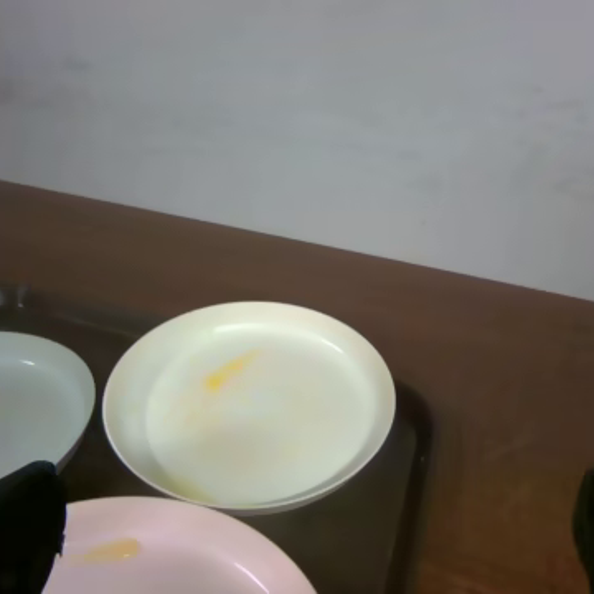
Give the depth of the back white plate at [251, 401] relative to the camera. Use centimetres. Format: JSON
Answer: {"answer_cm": 36.9}
The back white plate at [251, 401], left of the hand or right of it? Format: JSON
Answer: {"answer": "left"}
